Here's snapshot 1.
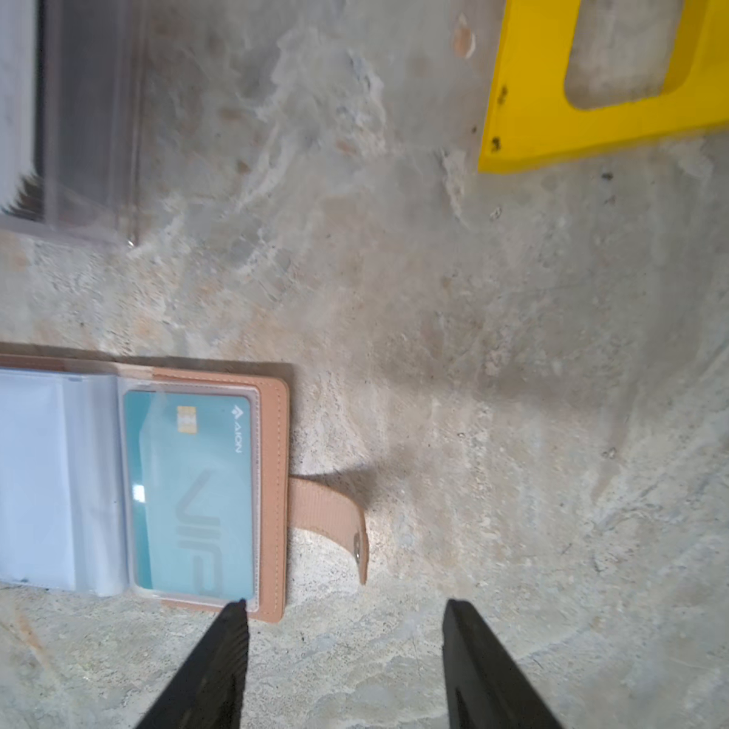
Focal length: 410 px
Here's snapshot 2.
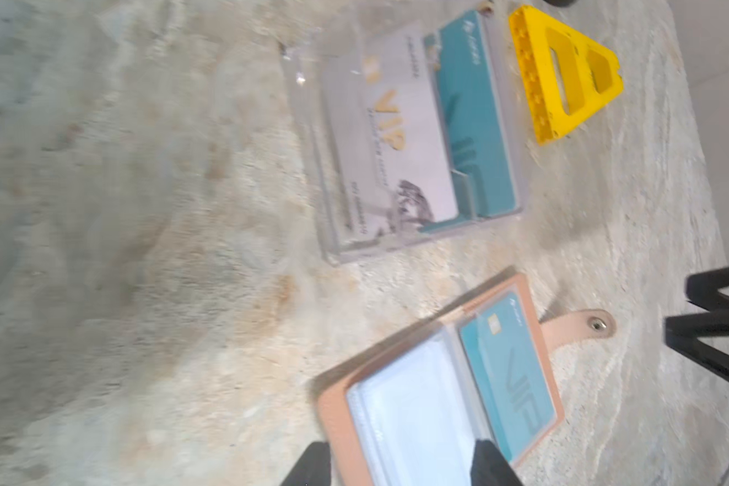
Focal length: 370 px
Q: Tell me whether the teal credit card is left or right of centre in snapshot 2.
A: right
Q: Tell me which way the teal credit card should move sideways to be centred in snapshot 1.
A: right
